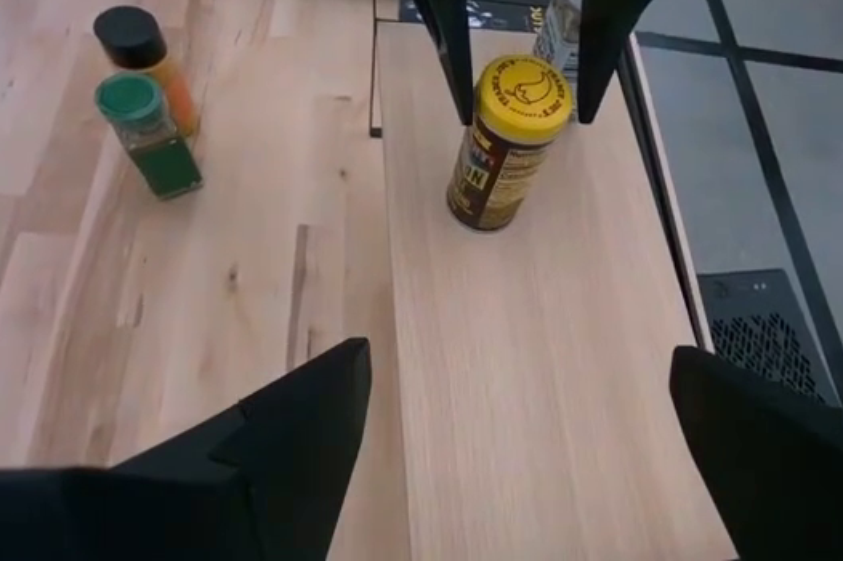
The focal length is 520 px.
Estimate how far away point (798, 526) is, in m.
0.071
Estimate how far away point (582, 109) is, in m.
0.271
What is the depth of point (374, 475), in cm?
41.0
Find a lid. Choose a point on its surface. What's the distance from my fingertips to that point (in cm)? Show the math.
Where the fingertips would meet: at (525, 365), depth ~ 10.9 cm
Lid: at (524, 90), depth ~ 25.6 cm
Forward = object depth - fingertip depth = 25.6 - 10.9 = 14.7 cm
Right of the fingertips ~ 1.4 cm
Down from the fingertips ~ -11.0 cm
Distance = sqrt(forward**2 + right**2 + down**2) = sqrt(14.7**2 + 1.4**2 + (-11.0)**2) = 18.4 cm
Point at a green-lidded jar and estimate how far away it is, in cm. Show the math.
Pixel: (129, 95)
Opposite edges: (115, 75), (189, 189)
Apparent size = sqrt((189 - 115)**2 + (189 - 75)**2) = 136 px
True size ~ 10.9 cm
Distance from the camera = focal length * true size / apparent size = 520 * 10.9 / 136 = 41.7 cm
